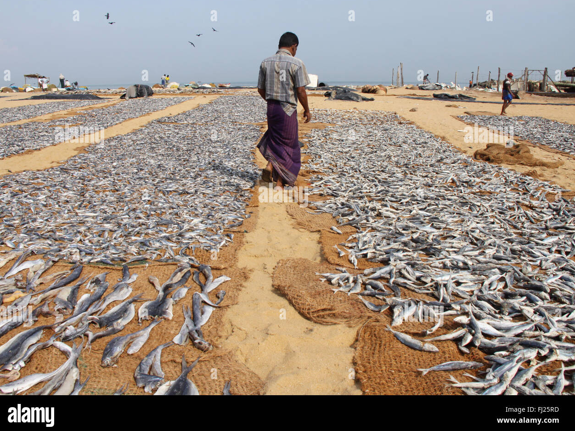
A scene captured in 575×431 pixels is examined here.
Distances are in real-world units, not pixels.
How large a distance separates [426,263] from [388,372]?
1.51 meters

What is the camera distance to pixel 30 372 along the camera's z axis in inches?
93.3

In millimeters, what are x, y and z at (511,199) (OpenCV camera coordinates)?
(3578, -249, 5526)

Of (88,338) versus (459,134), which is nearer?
(88,338)

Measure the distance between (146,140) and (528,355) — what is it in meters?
11.4

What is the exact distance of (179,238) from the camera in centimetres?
424

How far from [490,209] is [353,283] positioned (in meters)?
3.06

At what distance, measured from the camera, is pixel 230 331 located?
2841 mm

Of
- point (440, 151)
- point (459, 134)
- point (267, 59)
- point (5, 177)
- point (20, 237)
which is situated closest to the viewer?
point (20, 237)

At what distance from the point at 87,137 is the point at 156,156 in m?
5.29

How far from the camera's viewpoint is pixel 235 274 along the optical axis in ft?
11.9

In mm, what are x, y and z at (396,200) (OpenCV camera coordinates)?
(1751, -237, 5554)

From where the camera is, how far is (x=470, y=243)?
407 centimetres

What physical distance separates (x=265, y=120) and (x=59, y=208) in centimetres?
1195

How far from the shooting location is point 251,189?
6.35 m

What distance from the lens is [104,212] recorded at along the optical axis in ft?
16.9

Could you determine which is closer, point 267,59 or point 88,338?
point 88,338

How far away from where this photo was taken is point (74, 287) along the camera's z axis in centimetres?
323

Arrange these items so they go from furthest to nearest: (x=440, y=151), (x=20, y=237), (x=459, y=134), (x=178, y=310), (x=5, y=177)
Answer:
1. (x=459, y=134)
2. (x=440, y=151)
3. (x=5, y=177)
4. (x=20, y=237)
5. (x=178, y=310)

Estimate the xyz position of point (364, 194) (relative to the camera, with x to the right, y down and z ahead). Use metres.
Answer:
(1.31, -0.36, 5.87)

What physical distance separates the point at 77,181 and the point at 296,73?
4.75 metres

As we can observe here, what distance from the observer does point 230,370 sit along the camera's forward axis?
241cm

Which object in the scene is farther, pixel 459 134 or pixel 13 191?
pixel 459 134
